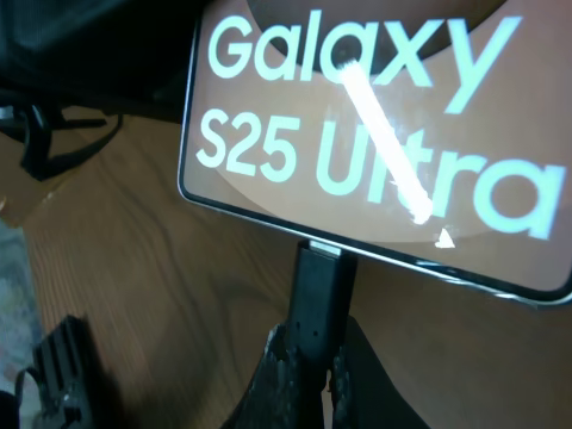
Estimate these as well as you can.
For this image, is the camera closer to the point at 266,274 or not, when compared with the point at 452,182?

No

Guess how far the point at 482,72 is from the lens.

62mm

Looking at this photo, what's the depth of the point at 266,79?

82mm

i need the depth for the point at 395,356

298mm

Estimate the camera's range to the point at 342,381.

72mm

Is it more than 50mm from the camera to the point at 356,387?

Yes

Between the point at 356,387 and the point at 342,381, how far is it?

9mm

